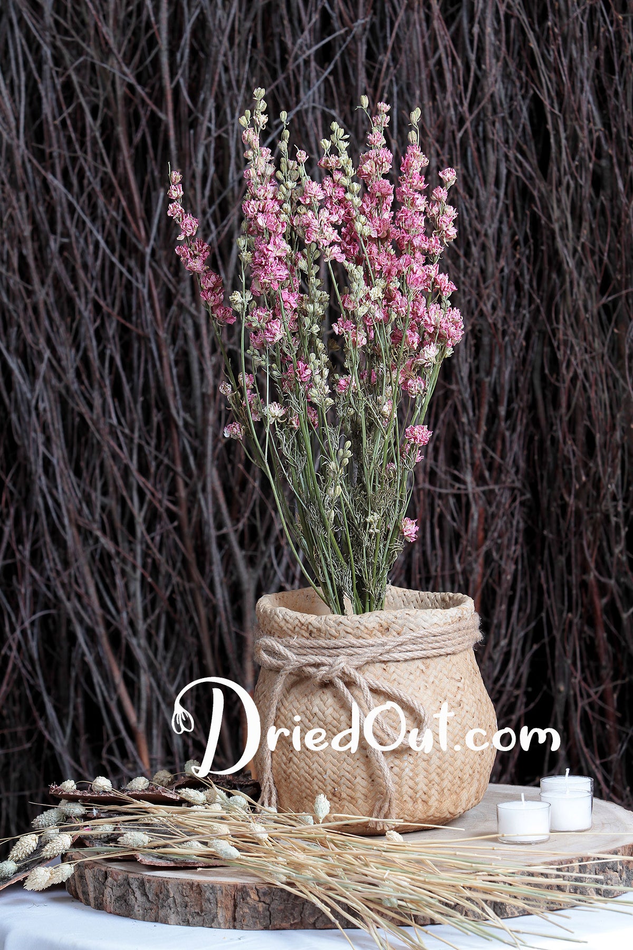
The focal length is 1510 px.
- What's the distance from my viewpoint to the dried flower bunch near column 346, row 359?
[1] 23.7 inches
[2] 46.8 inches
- 2
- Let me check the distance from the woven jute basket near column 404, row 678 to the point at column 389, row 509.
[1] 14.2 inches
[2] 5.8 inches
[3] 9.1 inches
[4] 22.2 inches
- 2
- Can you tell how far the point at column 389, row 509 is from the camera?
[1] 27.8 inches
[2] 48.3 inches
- 2
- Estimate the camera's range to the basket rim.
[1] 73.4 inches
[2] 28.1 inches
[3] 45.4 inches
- 3
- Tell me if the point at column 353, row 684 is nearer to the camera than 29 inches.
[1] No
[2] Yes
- 1
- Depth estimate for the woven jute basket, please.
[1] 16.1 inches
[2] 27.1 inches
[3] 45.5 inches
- 3
